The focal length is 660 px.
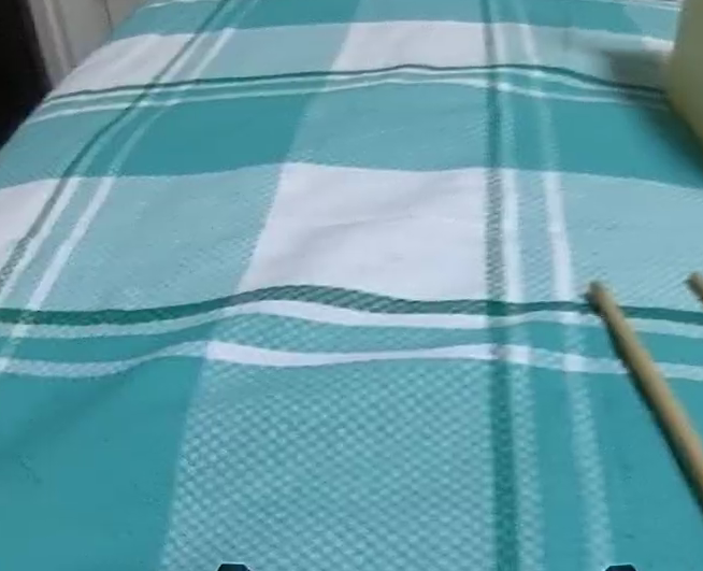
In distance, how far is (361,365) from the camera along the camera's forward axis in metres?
0.177

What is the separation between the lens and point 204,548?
140 millimetres

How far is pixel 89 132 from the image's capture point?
0.985 ft

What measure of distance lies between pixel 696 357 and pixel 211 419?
0.137 meters

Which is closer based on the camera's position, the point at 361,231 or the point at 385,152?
the point at 361,231

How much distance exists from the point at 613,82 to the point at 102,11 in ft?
1.920

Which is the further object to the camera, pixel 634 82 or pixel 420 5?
pixel 420 5

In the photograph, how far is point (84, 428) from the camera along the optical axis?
0.169m

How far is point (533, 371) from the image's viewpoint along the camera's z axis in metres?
0.172

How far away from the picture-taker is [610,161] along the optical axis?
251 millimetres

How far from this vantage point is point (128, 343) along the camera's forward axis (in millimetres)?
193

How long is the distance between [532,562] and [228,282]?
126mm

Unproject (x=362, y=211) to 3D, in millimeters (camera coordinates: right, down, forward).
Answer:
(4, -26, 231)

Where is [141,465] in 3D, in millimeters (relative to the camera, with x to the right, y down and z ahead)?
(-54, 43, 158)

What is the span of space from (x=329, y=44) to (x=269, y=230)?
0.570 ft

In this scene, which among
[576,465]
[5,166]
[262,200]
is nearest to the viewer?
[576,465]

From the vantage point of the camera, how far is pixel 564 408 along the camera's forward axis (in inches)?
6.42

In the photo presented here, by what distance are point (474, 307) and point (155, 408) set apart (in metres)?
0.095

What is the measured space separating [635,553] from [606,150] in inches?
6.99

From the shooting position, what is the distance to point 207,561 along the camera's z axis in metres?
0.138

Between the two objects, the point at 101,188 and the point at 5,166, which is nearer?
the point at 101,188

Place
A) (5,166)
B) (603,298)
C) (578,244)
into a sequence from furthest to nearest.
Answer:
(5,166) > (578,244) > (603,298)

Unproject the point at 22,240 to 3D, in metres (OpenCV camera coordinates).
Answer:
(-0.129, -0.022, 0.240)
